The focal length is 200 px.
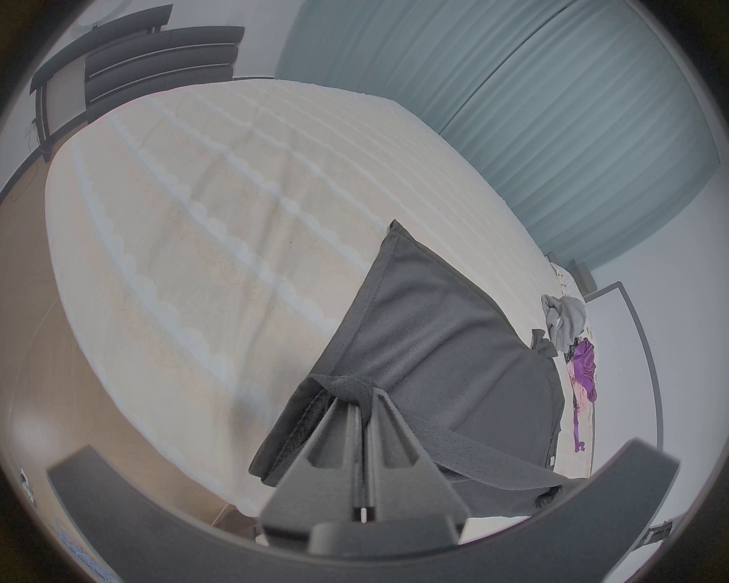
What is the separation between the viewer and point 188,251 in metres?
0.12

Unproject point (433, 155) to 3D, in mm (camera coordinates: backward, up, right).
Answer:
(-560, 455, 232)

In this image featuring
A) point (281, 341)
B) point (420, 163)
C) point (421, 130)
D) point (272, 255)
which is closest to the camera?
point (281, 341)

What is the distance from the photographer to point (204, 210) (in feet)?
0.47

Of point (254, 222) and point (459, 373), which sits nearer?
point (254, 222)

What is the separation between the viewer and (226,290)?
0.13 m

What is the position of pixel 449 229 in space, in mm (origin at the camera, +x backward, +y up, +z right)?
(-346, 117, 163)

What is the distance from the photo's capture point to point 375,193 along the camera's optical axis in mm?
277

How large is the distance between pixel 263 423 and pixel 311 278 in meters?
0.12

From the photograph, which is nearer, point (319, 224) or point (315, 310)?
point (315, 310)

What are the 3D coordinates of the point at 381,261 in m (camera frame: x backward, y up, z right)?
(-0.215, 0.033, 0.019)

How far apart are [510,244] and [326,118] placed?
66.0 centimetres

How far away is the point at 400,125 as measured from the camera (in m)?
0.59

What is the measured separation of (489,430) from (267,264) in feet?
1.01

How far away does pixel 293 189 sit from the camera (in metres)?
0.20

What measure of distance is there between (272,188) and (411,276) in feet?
0.61

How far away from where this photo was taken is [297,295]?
0.16m

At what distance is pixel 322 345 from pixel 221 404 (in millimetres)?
85

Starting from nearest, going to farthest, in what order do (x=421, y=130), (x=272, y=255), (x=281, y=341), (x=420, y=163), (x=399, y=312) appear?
(x=281, y=341), (x=272, y=255), (x=399, y=312), (x=420, y=163), (x=421, y=130)

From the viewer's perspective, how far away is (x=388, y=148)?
1.275ft

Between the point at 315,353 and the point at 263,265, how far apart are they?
0.09 m

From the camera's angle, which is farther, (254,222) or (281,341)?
(254,222)

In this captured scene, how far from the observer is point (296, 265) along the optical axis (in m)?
0.17
